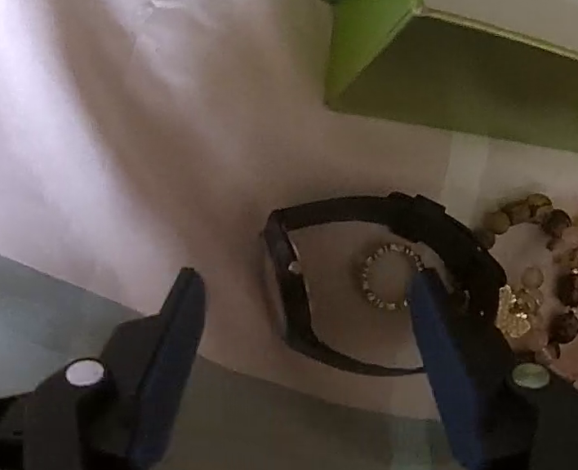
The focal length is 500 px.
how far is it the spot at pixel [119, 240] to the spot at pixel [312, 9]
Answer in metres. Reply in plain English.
The real-world distance between the spot at pixel [119, 240] and the spot at pixel [312, 9] is approximately 0.100 meters.
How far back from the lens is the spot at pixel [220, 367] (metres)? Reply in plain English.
The spot at pixel [220, 367] appears at a camera distance of 0.149 meters.
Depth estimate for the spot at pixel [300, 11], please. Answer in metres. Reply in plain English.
The spot at pixel [300, 11] lies at roughly 0.159 meters from the camera.
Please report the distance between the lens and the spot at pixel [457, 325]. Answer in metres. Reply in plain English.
The spot at pixel [457, 325] lies at roughly 0.096 meters from the camera.
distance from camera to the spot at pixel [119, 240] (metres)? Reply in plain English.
The spot at pixel [119, 240] has a depth from the camera of 0.145 meters.
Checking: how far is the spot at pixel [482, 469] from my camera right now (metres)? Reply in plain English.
The depth at the spot at pixel [482, 469] is 0.068 meters.
